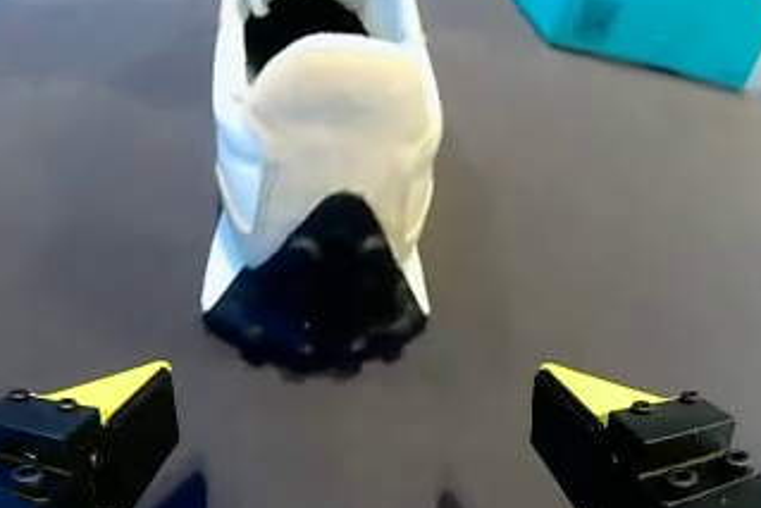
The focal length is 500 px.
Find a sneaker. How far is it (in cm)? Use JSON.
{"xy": [313, 115], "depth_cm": 13.3}
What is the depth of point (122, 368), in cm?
17.3
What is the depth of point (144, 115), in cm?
28.3
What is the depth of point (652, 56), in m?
0.448
